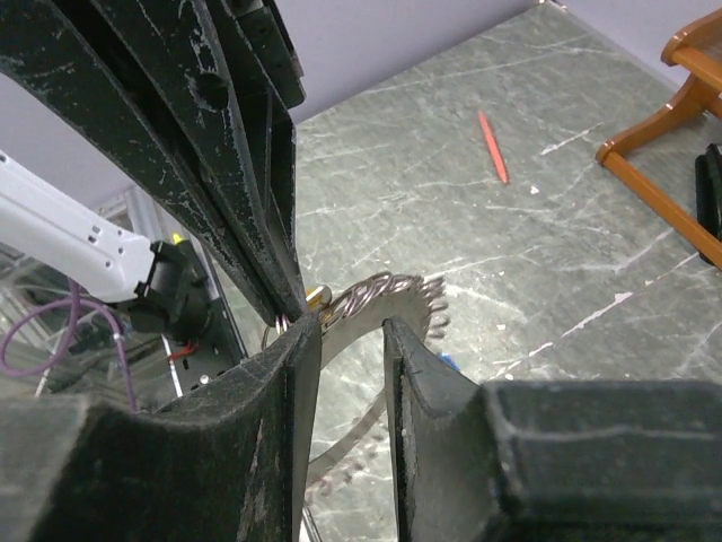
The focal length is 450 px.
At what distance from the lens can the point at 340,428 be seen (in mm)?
491

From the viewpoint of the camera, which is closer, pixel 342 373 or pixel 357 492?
pixel 357 492

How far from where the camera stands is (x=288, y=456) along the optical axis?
89 mm

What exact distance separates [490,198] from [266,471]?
1.892ft

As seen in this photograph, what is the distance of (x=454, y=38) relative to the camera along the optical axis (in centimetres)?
80.0

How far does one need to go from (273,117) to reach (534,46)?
0.721m

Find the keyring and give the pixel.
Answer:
(375, 296)

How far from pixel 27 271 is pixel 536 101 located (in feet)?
2.804

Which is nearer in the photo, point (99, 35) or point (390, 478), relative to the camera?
point (99, 35)

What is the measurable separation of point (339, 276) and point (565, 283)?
28.0cm

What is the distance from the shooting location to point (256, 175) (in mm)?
137

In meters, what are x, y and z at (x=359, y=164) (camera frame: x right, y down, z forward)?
(-0.015, -0.157, 0.672)

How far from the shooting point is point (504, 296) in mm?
533

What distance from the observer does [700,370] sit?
458mm

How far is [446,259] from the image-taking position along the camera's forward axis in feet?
1.871

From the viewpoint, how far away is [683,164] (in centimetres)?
57.8

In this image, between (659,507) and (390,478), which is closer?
(659,507)

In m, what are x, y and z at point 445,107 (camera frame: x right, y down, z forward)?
(0.120, -0.253, 0.700)
